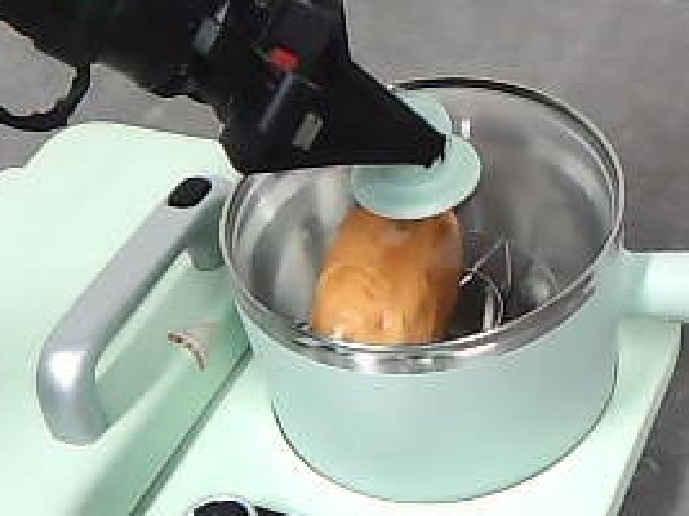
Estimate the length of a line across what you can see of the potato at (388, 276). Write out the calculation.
True span ~ 5.6 cm
Edges: (321, 273), (457, 281)
Apparent span = sqrt((457 - 321)**2 + (281 - 273)**2) = 136 px
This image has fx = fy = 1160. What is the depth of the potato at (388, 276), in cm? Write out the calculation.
Distance from the camera = focal length * true span / apparent span = 1160 * 5.6 / 136 = 47.8 cm
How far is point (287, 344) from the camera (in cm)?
42.5
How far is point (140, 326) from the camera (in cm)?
49.2
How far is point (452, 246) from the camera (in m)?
0.465
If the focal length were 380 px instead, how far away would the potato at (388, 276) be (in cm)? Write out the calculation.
Distance from the camera = focal length * true span / apparent span = 380 * 5.6 / 136 = 15.6 cm
